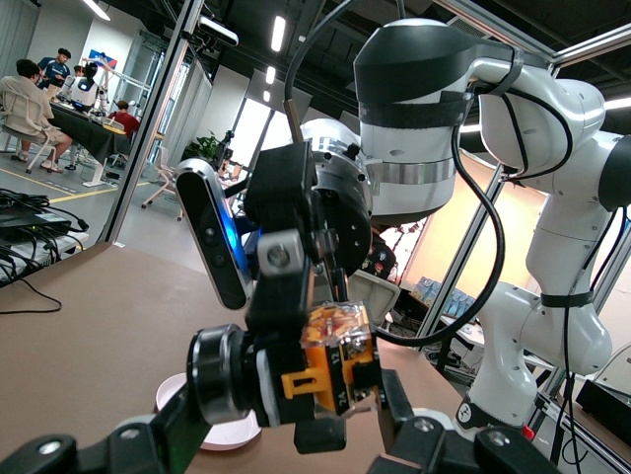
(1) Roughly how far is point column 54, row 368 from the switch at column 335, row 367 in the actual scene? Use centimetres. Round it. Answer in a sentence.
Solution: Taking depth into account, point column 54, row 368 and the switch at column 335, row 367 are 65 cm apart.
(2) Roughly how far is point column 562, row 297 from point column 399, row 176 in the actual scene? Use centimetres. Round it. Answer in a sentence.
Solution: Taking depth into account, point column 562, row 297 and point column 399, row 176 are 46 cm apart.
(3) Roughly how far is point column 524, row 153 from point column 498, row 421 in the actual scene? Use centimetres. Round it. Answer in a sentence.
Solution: Taking depth into account, point column 524, row 153 and point column 498, row 421 are 51 cm apart.
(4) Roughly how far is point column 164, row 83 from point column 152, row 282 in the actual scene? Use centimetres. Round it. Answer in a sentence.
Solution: Taking depth into account, point column 164, row 83 and point column 152, row 282 are 56 cm apart.
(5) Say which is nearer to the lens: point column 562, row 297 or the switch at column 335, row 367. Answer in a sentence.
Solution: Looking at point column 562, row 297 and the switch at column 335, row 367, the camera sits closer to the switch at column 335, row 367.
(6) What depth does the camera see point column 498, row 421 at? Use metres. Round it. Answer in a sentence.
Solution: In this image, the depth of point column 498, row 421 is roughly 0.72 m.
